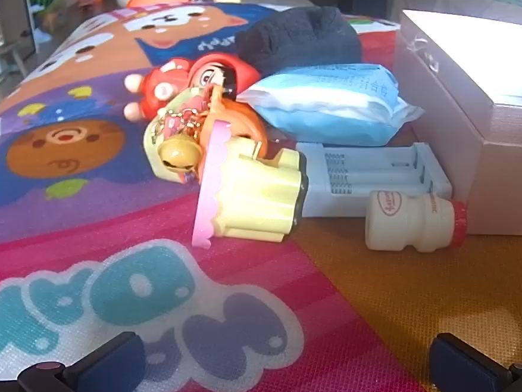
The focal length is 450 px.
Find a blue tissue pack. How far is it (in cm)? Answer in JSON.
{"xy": [331, 100], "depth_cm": 19.9}
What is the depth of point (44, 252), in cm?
18.9
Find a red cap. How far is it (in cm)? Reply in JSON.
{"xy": [459, 224], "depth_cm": 18.0}
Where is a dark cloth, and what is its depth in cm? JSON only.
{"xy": [299, 39], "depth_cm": 28.4}
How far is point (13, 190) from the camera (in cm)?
22.6
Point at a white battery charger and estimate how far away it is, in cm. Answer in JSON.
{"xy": [374, 178], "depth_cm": 22.3}
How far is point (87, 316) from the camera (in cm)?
16.5
